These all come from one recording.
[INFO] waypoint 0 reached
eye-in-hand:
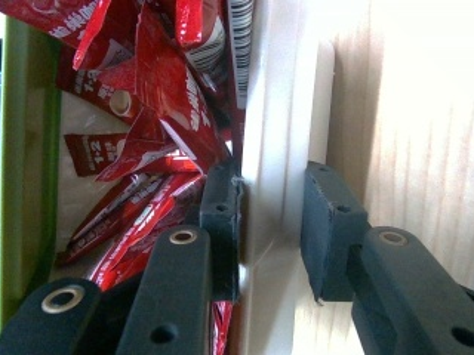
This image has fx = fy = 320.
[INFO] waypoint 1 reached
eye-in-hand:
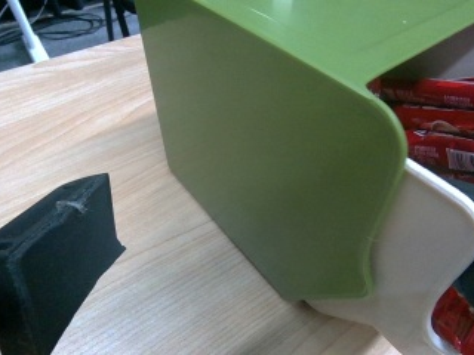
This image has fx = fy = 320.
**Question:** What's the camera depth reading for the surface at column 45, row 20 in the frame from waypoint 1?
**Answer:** 1.70 m

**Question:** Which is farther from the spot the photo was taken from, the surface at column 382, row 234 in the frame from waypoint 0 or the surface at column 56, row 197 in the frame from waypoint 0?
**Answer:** The surface at column 56, row 197 in the frame from waypoint 0

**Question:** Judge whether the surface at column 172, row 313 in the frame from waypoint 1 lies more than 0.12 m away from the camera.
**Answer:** Yep

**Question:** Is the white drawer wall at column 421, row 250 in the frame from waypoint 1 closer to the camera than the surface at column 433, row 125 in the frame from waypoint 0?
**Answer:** Yep

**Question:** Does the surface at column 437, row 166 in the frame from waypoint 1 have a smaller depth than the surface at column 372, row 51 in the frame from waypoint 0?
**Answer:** Nope

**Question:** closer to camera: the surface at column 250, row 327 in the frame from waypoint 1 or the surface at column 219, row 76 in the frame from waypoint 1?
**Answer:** The surface at column 219, row 76 in the frame from waypoint 1

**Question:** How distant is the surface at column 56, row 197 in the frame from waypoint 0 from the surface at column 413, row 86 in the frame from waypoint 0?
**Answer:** 0.15 m

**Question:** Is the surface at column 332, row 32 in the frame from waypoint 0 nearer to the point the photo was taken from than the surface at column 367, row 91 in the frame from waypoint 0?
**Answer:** Nope

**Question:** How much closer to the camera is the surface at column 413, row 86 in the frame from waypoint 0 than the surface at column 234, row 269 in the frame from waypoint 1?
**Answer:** 0.07 m

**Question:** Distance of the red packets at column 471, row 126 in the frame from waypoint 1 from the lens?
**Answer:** 0.14 m

